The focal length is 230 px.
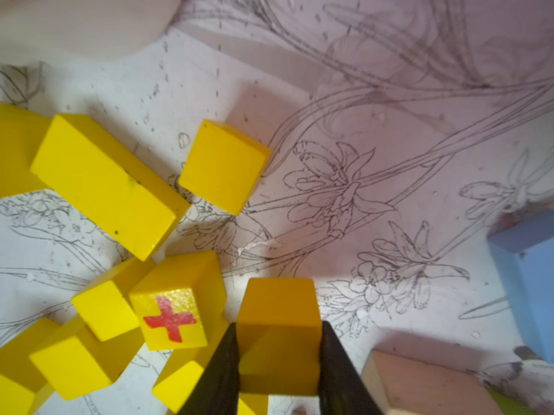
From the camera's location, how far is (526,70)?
0.296ft

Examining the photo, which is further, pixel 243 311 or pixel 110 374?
pixel 110 374

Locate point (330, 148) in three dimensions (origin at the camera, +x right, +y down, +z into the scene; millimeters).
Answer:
(24, -24, 104)

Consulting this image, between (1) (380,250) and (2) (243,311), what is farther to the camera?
(1) (380,250)

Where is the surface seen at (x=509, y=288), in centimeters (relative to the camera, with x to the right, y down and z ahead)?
(10.9, 3.5, 11.0)

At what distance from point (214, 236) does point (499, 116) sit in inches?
5.31

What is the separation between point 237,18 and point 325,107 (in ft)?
0.158

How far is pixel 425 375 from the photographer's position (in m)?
0.122

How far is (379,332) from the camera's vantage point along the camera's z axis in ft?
0.420

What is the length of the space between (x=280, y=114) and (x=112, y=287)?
0.101m

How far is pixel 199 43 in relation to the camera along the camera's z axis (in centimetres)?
9.6

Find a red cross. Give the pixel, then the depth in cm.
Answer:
[170,320], 9.9 cm

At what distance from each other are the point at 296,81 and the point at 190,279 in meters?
0.089

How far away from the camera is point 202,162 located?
0.275 ft

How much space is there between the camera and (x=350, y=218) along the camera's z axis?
0.112 m

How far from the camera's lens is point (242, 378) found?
8.6 cm

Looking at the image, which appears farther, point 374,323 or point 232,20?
point 374,323

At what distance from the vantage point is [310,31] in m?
0.092
